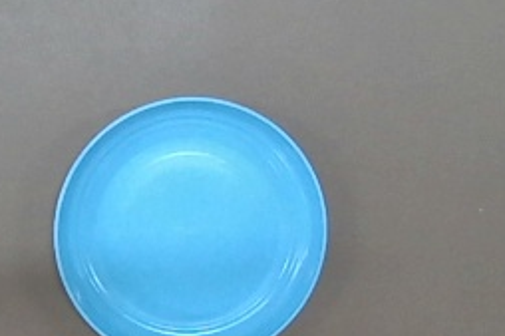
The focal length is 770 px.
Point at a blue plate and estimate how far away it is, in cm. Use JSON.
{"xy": [191, 207], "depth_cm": 57.1}
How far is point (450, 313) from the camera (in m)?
0.604
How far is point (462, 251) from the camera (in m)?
0.595
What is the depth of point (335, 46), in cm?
56.1
